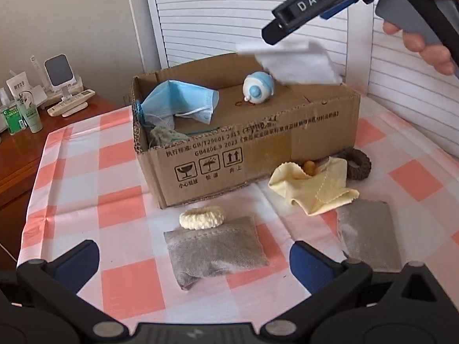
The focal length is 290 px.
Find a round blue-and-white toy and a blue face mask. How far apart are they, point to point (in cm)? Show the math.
Round blue-and-white toy: at (257, 87), depth ≈ 40.7 cm
Blue face mask: at (172, 98), depth ≈ 42.3 cm
Difference in the image plane ≈ 12.4 cm
Depth difference = 42.3 - 40.7 = 1.6 cm
Total distance = sqrt(difference in the image plane^2 + depth difference^2) = sqrt(12.4^2 + 1.6^2) = 12.5 cm
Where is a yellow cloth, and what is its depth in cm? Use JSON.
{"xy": [321, 192], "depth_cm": 27.0}
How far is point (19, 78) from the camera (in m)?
0.59
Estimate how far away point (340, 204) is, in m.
0.26
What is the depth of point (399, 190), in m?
0.27
